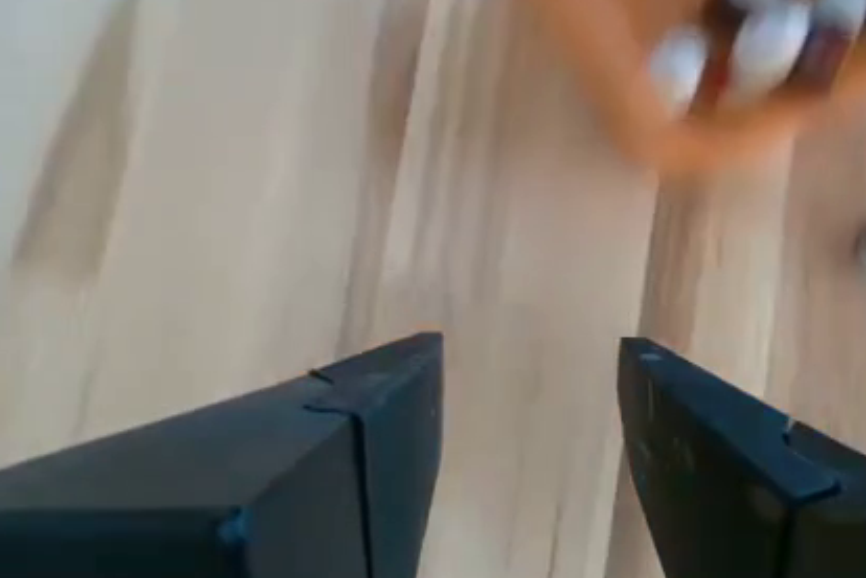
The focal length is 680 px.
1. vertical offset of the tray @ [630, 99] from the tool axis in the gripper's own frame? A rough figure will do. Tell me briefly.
22 millimetres up.
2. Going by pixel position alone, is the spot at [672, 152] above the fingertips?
Yes.
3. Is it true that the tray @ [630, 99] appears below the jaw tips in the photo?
No.
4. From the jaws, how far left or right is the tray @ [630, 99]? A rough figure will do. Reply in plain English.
41 millimetres to the right to line up with the tray @ [630, 99].
